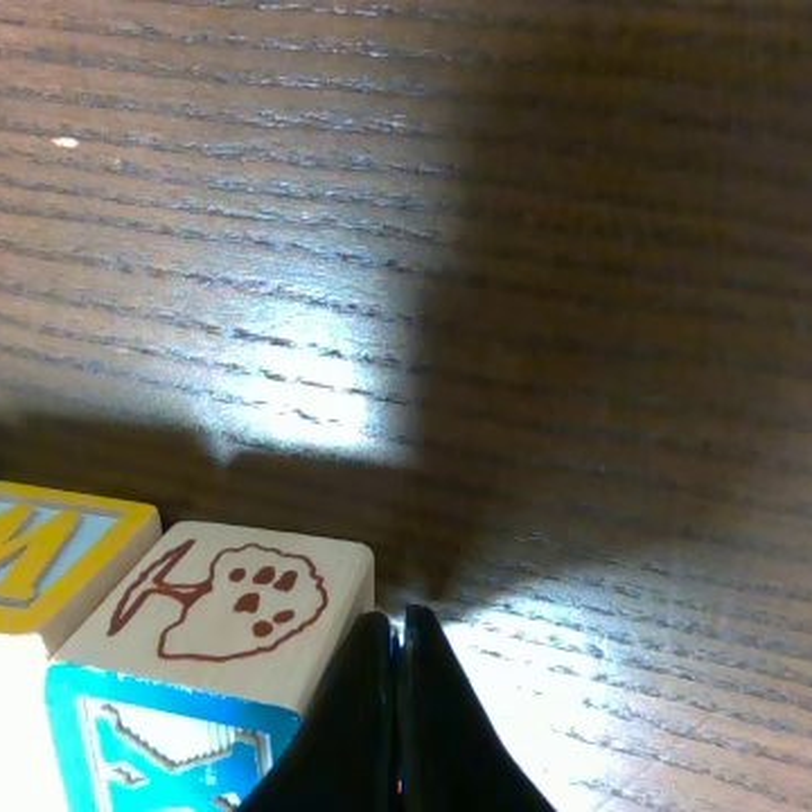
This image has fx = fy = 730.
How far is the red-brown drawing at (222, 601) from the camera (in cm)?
9.4
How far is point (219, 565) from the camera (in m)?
0.097
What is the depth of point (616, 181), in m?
0.076
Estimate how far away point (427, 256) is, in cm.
8.3
